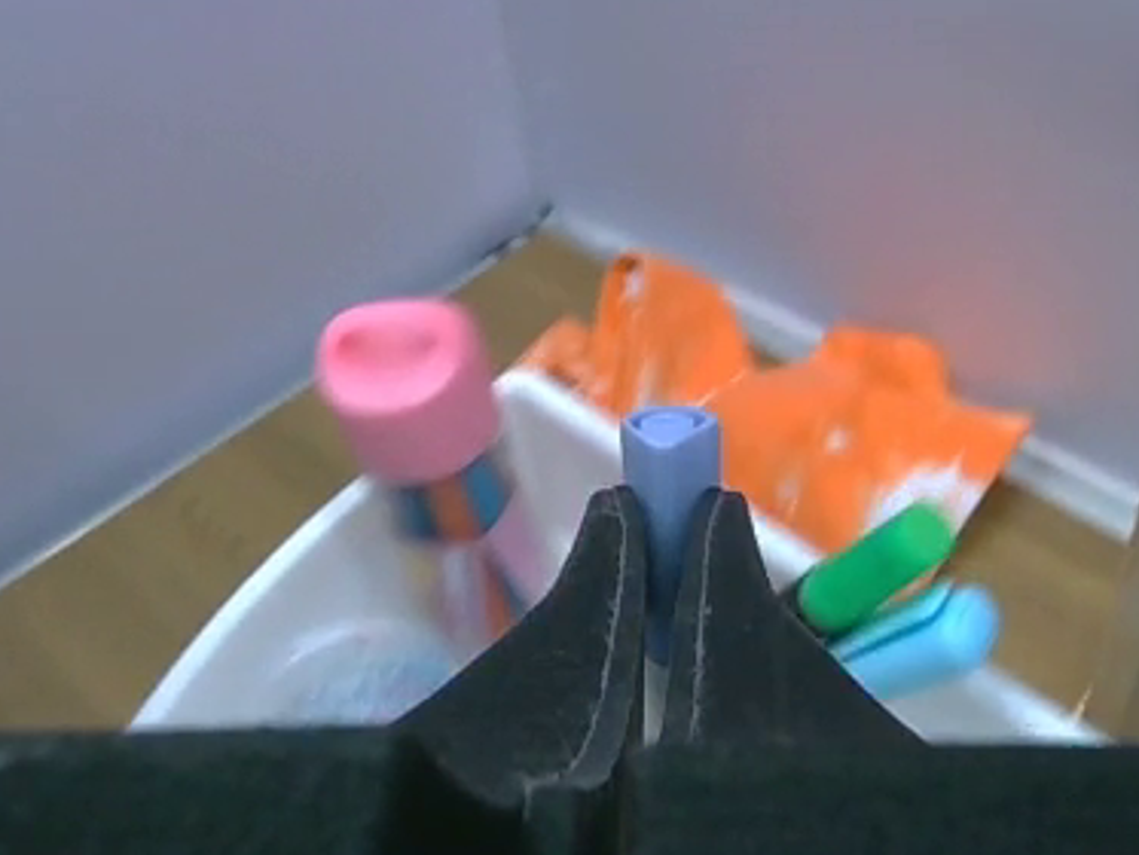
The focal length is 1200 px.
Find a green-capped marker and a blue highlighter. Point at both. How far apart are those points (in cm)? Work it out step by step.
Green-capped marker: pixel (905, 548), depth ≈ 28.3 cm
Blue highlighter: pixel (938, 633), depth ≈ 27.6 cm
Difference in the image plane ≈ 2.0 cm
Depth difference = 28.3 − 27.6 = 0.7 cm
Straight-line distance = √(difference in the image plane² + depth difference²) = √(2.0² + 0.7²) = 2.1 cm
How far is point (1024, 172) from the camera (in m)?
0.623
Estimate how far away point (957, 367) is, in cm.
73.9
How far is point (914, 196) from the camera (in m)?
0.686
